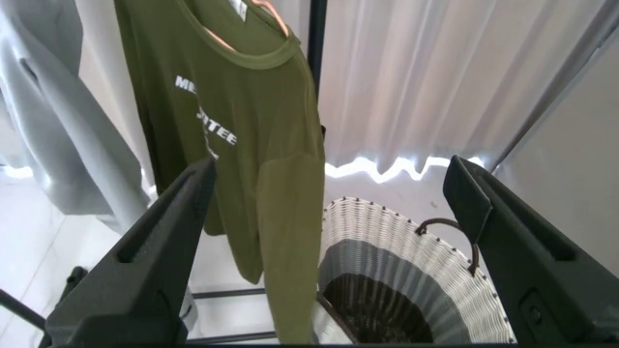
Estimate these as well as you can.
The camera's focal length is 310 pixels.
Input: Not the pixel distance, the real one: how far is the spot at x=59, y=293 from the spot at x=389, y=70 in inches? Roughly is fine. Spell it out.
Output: fifty-one inches
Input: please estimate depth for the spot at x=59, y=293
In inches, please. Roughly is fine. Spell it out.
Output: thirty-eight inches
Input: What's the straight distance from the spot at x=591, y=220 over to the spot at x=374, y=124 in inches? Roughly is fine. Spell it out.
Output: thirty-one inches
